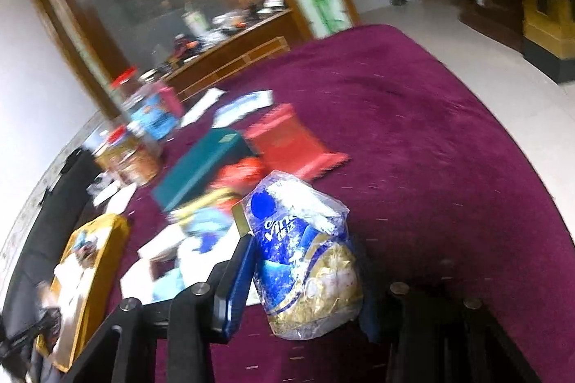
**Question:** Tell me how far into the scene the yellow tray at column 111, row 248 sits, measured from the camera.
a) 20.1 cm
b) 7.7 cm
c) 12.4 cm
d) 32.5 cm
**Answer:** d) 32.5 cm

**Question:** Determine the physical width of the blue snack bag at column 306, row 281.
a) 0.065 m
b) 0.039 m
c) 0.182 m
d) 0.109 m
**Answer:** b) 0.039 m

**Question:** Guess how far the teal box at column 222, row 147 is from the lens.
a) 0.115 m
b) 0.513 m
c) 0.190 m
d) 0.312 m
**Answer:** d) 0.312 m

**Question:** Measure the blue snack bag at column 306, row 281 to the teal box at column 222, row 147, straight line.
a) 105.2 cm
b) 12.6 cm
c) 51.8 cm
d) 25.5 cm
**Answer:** d) 25.5 cm

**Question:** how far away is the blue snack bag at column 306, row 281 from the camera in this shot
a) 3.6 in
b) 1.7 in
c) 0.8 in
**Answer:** a) 3.6 in

